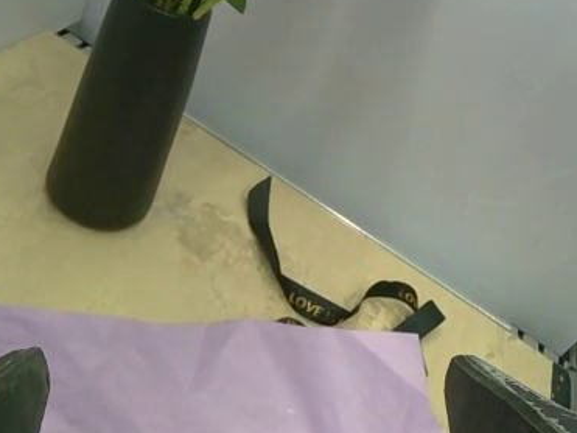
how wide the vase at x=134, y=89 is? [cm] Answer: 8.2
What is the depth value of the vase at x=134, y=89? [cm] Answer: 51.3
